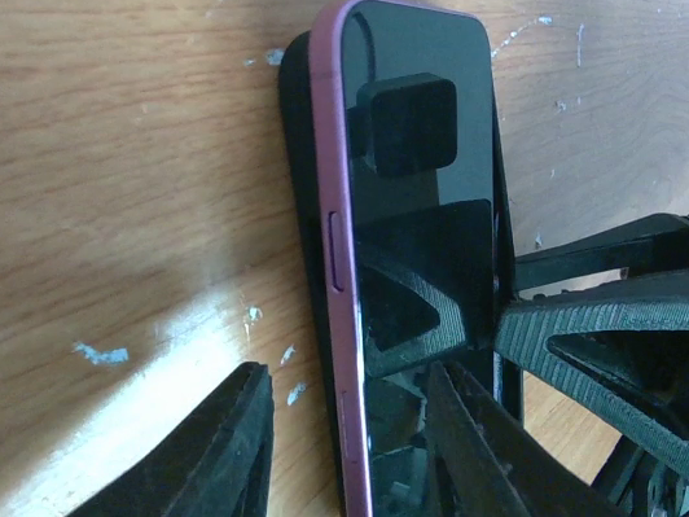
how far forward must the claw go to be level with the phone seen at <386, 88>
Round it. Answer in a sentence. To be level with the phone seen at <386, 88>, the gripper must still advance 0.04 m.
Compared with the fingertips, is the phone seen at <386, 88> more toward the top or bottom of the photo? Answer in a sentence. The phone seen at <386, 88> is closer to the top edge than the fingertips.
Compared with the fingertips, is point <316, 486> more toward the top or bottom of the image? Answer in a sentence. Point <316, 486> is closer to the bottom edge than the fingertips.
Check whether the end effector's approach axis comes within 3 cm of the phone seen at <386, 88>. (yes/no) no
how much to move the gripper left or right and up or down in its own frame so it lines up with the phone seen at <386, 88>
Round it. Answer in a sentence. The in-plane displacement from the gripper axis to the phone seen at <386, 88> amounts to 0.01 m to the right and 0.05 m up.
